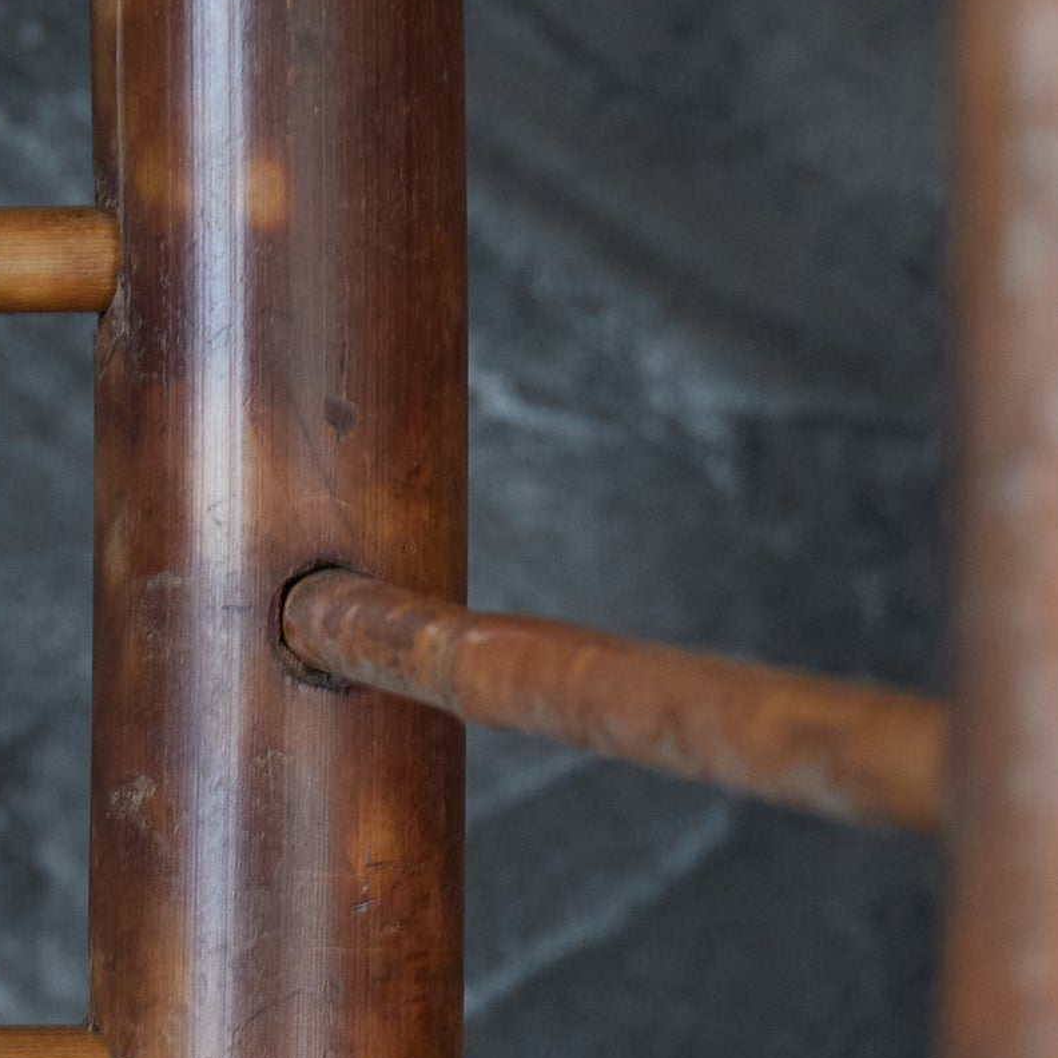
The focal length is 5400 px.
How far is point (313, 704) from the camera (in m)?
0.640
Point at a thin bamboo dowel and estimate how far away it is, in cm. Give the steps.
Position in the image: (632, 701)
Edge pixels: (282, 615), (939, 774)
Apparent size = √((939 - 282)² + (774 - 615)²) = 676 px
Actual size ≈ 6.0 cm
Depth = focal length × actual size / apparent size = 5400 × 6.0 / 676 = 47.9 cm
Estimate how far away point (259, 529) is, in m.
0.637
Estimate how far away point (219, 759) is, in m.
0.637
